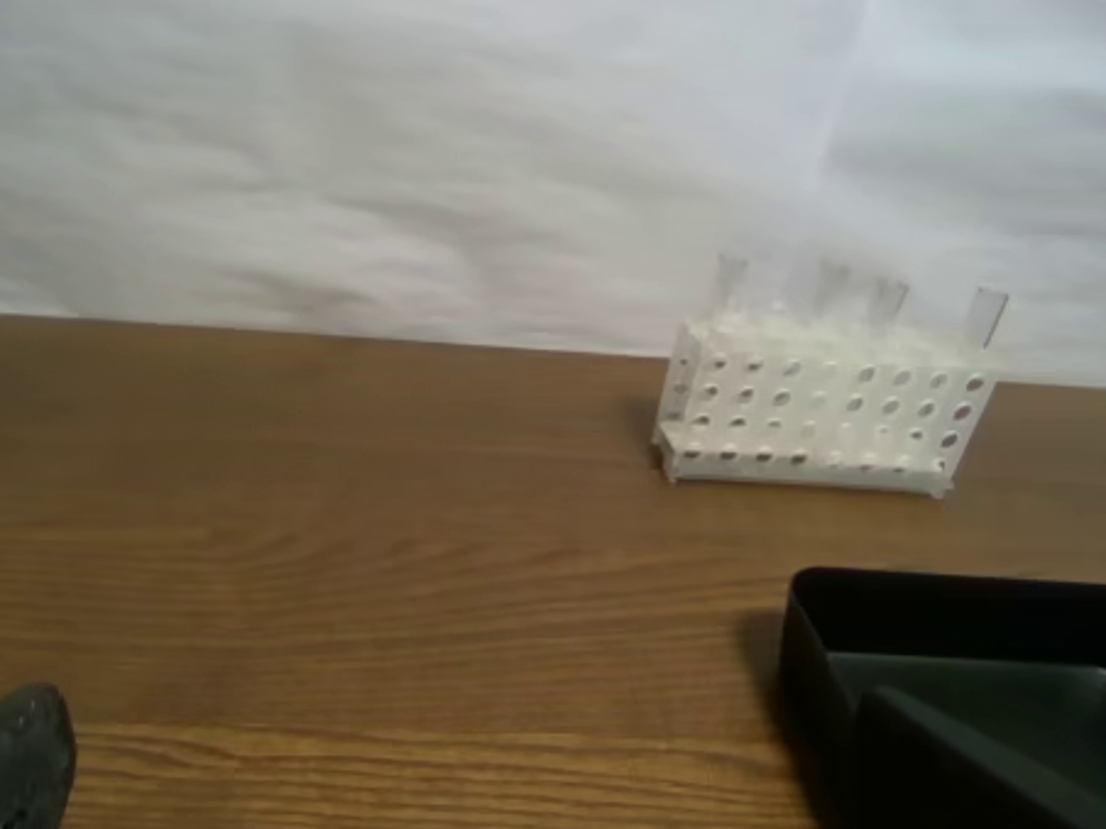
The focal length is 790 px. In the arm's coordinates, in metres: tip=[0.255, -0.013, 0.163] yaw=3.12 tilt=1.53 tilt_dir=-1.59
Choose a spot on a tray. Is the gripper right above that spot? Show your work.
Tray: at (1011, 710)
Going straight down, the gripper lands: below the picture
Offset right in the picture ~ 0.249 m
Offset up in the picture ~ 0.180 m
Picture right, in the arm's axes = (cos(yaw), sin(yaw)) = (cos(3.12), sin(3.12)) = (-1.000, 0.022)
Picture up, in the arm's axes = (-sin(yaw), cos(yaw)) = (-0.022, -1.000)
Move = offset right * picture right + offset up * picture up = 0.249 * (-1.000, 0.022) + 0.180 * (-0.022, -1.000) = (-0.253, -0.175) m
Goal = tip + move = (0.255, -0.013) + (-0.253, -0.175) = (0.002, -0.188) m
Distance to move = sqrt((-0.253)**2 + (-0.175)**2) = 0.308 m
Lined up (within 0.02 m)? 0.308 >= 0.02, so no
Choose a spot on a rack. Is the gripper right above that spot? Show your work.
Rack: at (825, 402)
Going straight down, the gripper lands: below the picture
Offset right in the picture ~ 0.209 m
Offset up in the picture ~ 0.344 m
Picture right, in the arm's axes = (cos(yaw), sin(yaw)) = (cos(3.12), sin(3.12)) = (-1.000, 0.022)
Picture up, in the arm's axes = (-sin(yaw), cos(yaw)) = (-0.022, -1.000)
Move = offset right * picture right + offset up * picture up = 0.209 * (-1.000, 0.022) + 0.344 * (-0.022, -1.000) = (-0.217, -0.339) m
Goal = tip + move = (0.255, -0.013) + (-0.217, -0.339) = (0.038, -0.352) m
Distance to move = sqrt((-0.217)**2 + (-0.339)**2) = 0.403 m
Lined up (within 0.02 m)? 0.403 >= 0.02, so no
